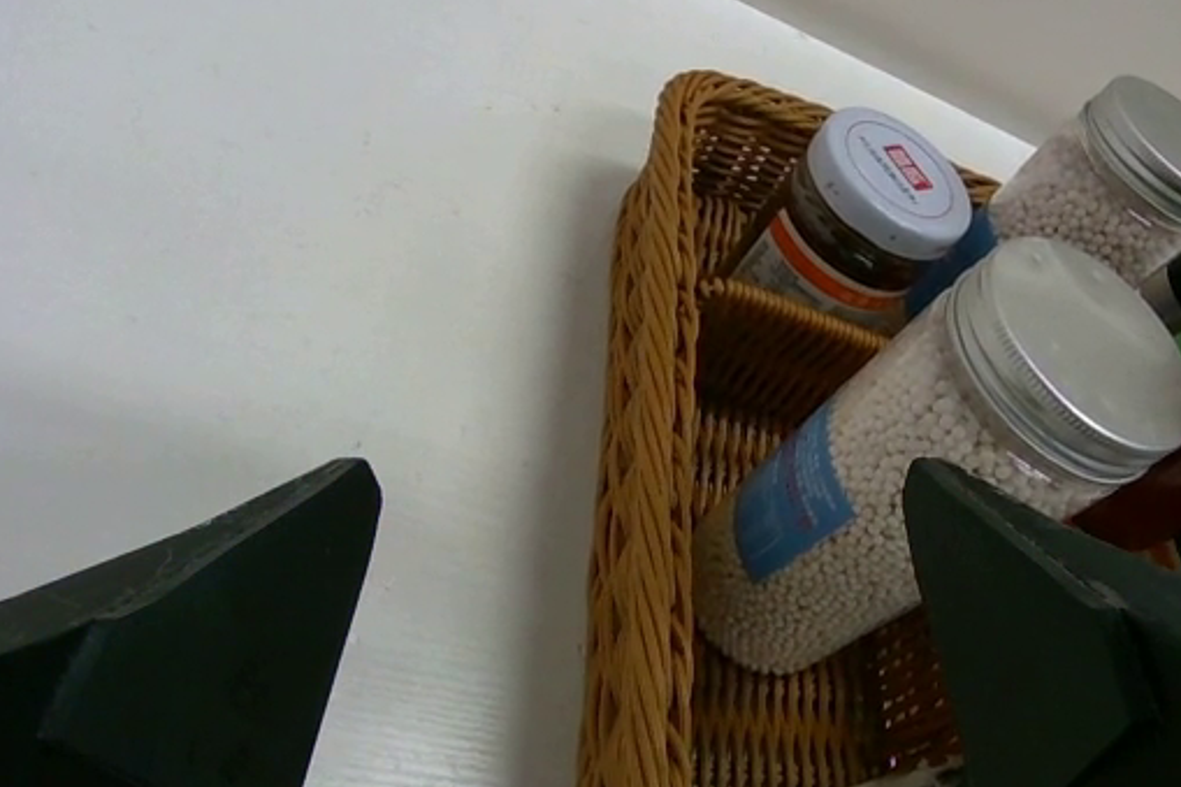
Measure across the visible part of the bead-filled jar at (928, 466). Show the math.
Physical span ≈ 15.5 cm
Endpoints: (705, 634), (1145, 304)
Apparent span = √((1145 - 705)² + (634 - 304)²) = 550 px
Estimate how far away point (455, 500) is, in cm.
28.2
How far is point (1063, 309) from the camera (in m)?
0.20
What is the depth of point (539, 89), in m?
0.41
